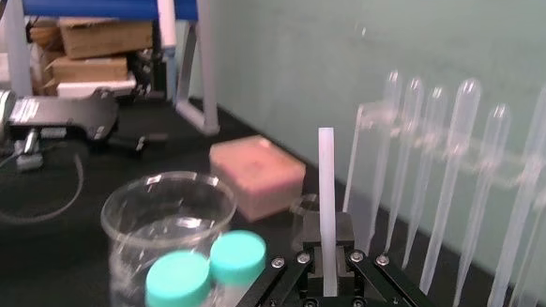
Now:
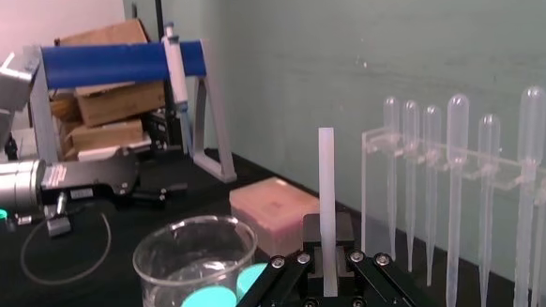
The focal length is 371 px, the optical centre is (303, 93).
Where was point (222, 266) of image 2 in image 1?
[197, 223]
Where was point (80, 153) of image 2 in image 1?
[60, 85]
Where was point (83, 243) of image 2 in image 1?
[54, 181]
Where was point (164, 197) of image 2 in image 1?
[142, 146]
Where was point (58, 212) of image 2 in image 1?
[26, 150]
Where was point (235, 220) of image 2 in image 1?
[214, 179]
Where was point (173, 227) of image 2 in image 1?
[147, 181]
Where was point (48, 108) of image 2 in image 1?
[23, 34]
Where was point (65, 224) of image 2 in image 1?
[35, 160]
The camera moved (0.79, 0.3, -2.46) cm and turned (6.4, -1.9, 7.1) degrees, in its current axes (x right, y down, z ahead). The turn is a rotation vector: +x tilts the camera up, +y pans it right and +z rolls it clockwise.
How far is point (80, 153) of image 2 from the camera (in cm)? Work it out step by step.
Match in image 1: (60, 85)
Lens distortion: small
Corrected for the turn = (60, 85) rotated by (-6.4, 1.9, -7.1) degrees = (79, 155)
Disparity in y = 155 − 153 = 2 px, too small to triangulate
Estimated depth ≈ 169.8 cm
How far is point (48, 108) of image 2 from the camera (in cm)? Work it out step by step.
Match in image 1: (23, 34)
Lens distortion: small
Corrected for the turn = (23, 34) rotated by (-6.4, 1.9, -7.1) degrees = (41, 110)
Disparity in x = 41 − 48 = -7 px, too small to triangulate
Estimated depth ≈ 54.6 cm
